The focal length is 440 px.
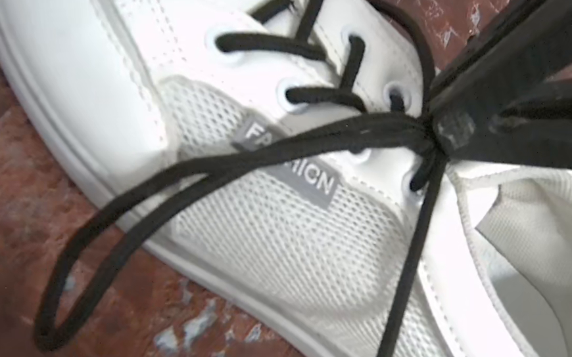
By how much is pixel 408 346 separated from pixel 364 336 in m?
0.012

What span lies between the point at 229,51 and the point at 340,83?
2.9 centimetres

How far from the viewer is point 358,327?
0.110 metres

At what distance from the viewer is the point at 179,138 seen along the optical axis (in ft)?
0.354

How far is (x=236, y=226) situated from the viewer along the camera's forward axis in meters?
0.109

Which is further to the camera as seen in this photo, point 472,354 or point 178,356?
point 178,356

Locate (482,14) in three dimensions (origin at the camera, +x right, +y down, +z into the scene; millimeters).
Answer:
(121, -93, 258)

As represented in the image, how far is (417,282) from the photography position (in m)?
0.099

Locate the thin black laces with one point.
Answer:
[404, 292]

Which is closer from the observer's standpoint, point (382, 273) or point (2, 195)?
point (382, 273)

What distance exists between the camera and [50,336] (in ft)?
0.402

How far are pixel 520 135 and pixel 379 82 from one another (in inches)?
1.62

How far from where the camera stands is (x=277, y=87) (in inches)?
4.40

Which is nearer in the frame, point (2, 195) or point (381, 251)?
point (381, 251)

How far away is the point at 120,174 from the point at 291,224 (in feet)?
0.137

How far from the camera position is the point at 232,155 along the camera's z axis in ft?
0.335

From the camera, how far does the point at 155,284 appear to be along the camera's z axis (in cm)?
13.7

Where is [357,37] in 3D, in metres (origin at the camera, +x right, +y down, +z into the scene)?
(0.021, -0.037, 0.125)
